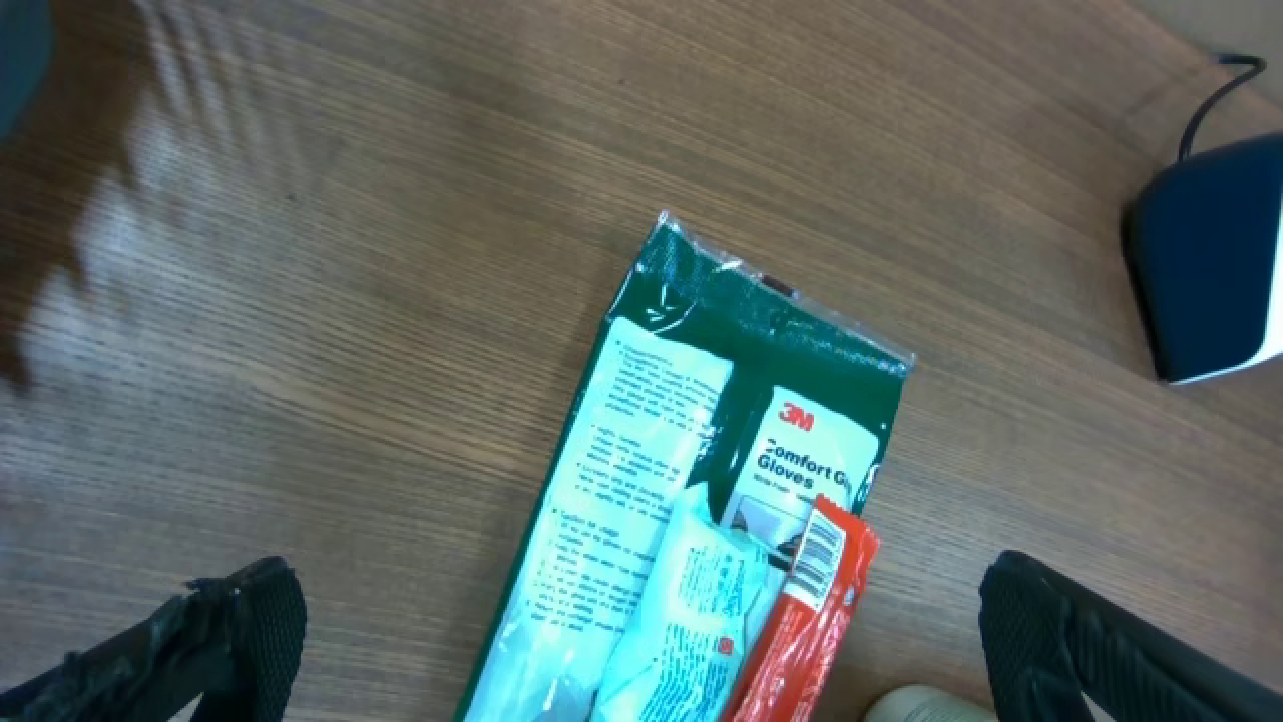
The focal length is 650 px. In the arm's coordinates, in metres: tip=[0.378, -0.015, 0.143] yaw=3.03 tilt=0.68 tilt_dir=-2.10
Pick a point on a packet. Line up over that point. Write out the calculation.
Packet: at (736, 398)
Spot straight below the gripper: (506, 515)
Error right in the image ~ 0.087 m
Error up in the image ~ 0.046 m
Image right, in the arm's axes = (cos(yaw), sin(yaw)) = (cos(3.03), sin(3.03)) = (-0.994, 0.111)
Image up, in the arm's axes = (-sin(yaw), cos(yaw)) = (-0.111, -0.994)
Move = error right * image right + error up * image up = 0.087 * (-0.994, 0.111) + 0.046 * (-0.111, -0.994) = (-0.092, -0.036) m
Goal = tip + move = (0.378, -0.015) + (-0.092, -0.036) = (0.286, -0.051) m
Length of the move = sqrt((-0.092)**2 + (-0.036)**2) = 0.099 m
Lined up already (within 0.02 m)? 0.099 >= 0.02, so no
